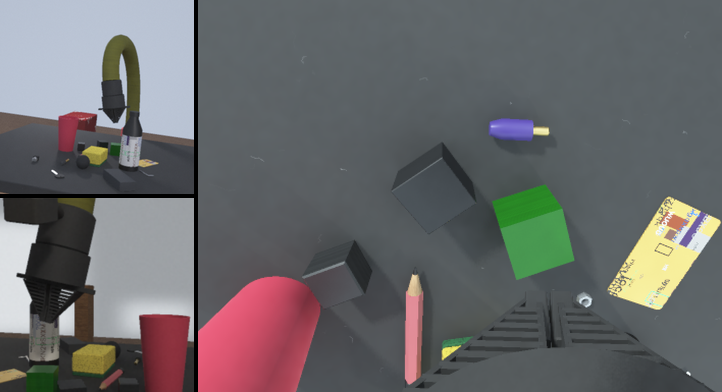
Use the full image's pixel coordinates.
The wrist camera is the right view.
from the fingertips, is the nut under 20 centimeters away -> yes
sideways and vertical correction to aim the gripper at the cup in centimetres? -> 13.5 centimeters left, then 4.7 centimeters down
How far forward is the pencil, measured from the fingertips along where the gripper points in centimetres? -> around 7.5 centimeters
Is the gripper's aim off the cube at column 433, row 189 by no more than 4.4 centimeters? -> no
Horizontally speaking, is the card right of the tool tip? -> yes
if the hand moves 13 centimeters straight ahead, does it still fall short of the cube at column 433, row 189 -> no
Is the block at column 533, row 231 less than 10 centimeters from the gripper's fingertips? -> yes
